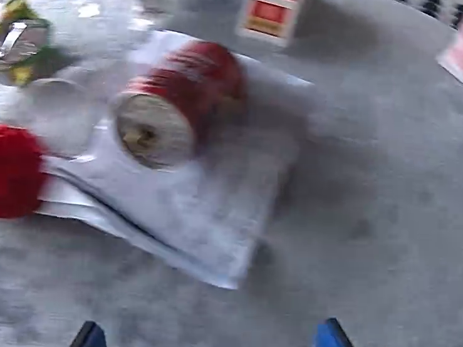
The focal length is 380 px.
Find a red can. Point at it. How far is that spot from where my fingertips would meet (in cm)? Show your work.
Where the fingertips would meet: at (208, 330), depth ≈ 13.1 cm
Red can: at (163, 116), depth ≈ 22.5 cm
Forward = object depth - fingertip depth = 22.5 - 13.1 = 9.4 cm
Right of the fingertips ≈ -2.7 cm
Down from the fingertips ≈ -10.4 cm
Total distance = sqrt(forward^2 + right^2 + down^2) = sqrt(9.4^2 + (-2.7)^2 + (-10.4)^2) = 14.3 cm
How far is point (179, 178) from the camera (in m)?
0.291
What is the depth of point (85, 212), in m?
0.242
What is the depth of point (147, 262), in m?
0.268
